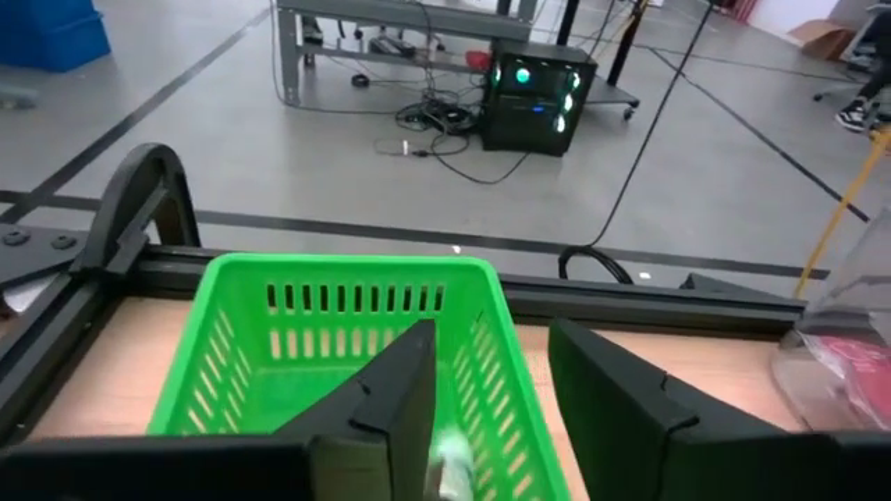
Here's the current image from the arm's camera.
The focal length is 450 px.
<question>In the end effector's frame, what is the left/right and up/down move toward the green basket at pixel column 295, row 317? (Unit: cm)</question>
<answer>7.5cm left, 3.4cm down</answer>
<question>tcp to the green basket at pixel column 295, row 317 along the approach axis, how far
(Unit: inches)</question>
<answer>2.8in</answer>
